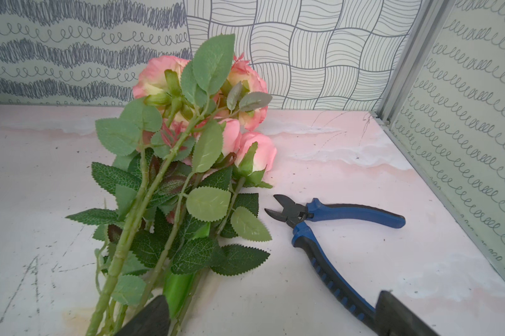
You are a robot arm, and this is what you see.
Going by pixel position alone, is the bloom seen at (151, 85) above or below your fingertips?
above
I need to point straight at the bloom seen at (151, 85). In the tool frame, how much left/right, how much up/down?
12.0 cm to the left and 7.6 cm up
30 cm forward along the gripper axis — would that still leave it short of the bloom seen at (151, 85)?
no
